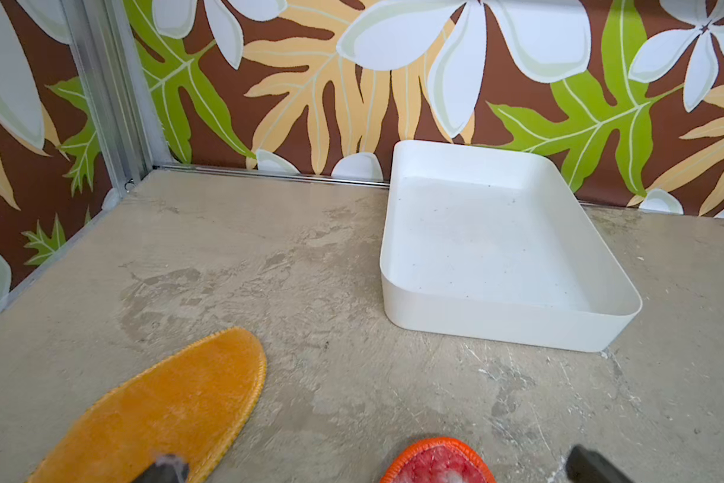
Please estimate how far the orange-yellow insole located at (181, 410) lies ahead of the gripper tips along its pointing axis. 0.098 meters
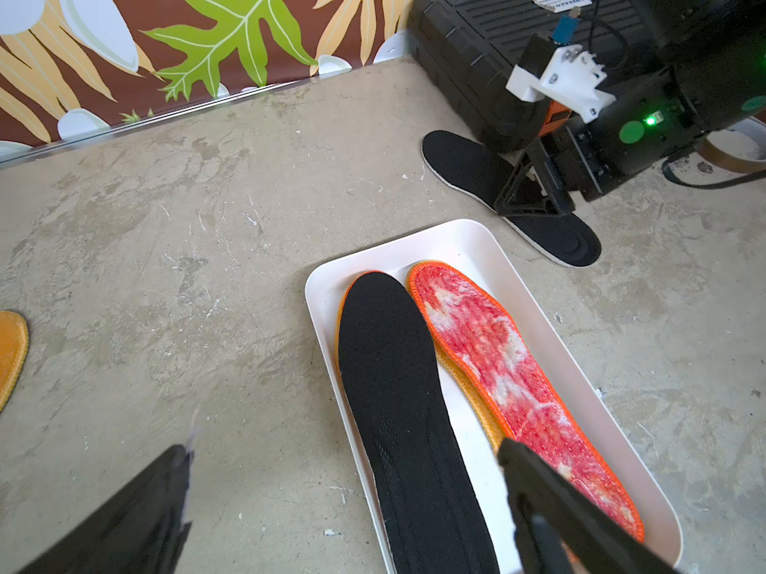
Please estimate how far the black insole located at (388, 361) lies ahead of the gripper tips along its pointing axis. 0.145 meters
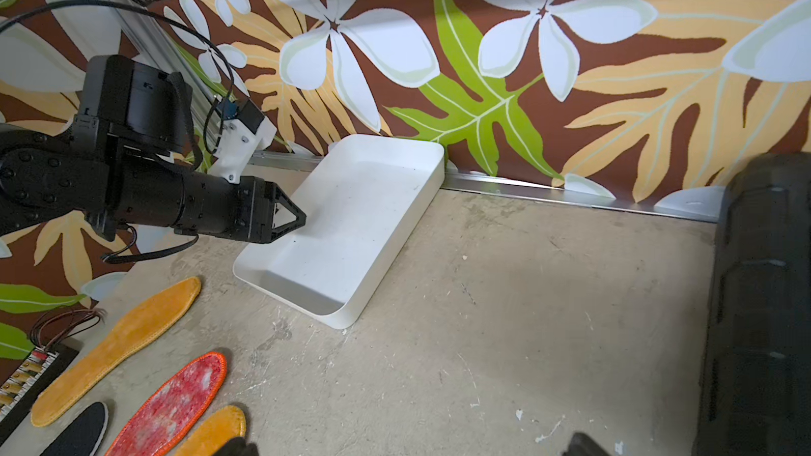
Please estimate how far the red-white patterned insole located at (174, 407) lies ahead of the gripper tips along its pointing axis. 0.202 meters
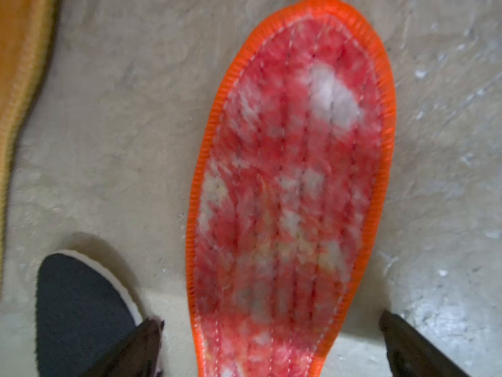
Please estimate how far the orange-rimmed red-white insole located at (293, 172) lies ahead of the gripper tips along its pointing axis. 0.018 meters
